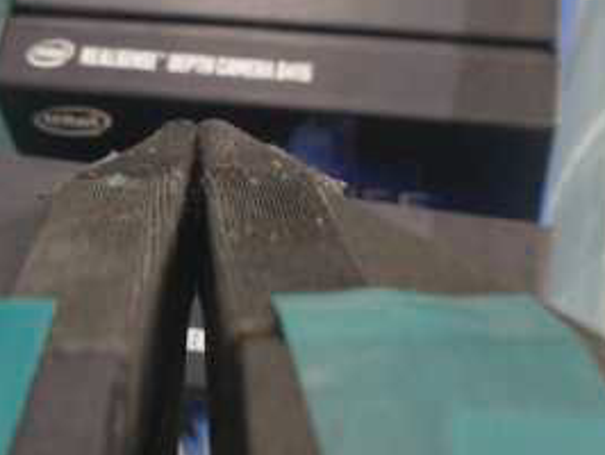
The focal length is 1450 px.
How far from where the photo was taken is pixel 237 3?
1.229 feet

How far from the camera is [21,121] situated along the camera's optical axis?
14.96 inches

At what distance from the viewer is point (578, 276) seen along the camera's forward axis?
1.064 ft

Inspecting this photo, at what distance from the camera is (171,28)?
0.372 meters

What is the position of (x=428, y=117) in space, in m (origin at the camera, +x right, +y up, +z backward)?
(0.031, 0.027, -0.356)

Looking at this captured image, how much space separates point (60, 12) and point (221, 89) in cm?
5.1

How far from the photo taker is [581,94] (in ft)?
1.203

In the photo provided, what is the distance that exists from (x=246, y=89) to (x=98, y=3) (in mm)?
49

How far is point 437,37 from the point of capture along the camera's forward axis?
0.369 m

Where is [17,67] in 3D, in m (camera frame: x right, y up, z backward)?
(-0.073, 0.041, -0.367)

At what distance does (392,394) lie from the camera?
81 millimetres

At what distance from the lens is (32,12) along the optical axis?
37.8 cm

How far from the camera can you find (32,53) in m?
0.369

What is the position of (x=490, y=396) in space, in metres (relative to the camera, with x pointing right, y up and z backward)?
(0.010, -0.009, -0.080)
